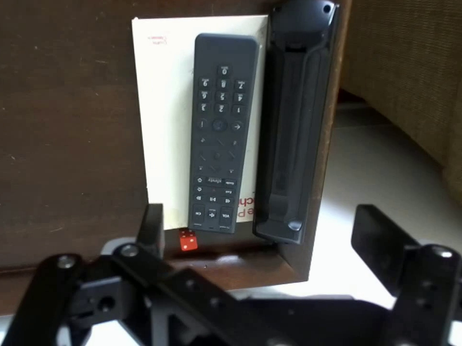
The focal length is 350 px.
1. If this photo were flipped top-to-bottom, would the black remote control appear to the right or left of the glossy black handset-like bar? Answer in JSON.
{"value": "left"}
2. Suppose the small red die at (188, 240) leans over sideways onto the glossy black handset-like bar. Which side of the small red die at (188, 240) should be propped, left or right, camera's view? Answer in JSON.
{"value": "right"}
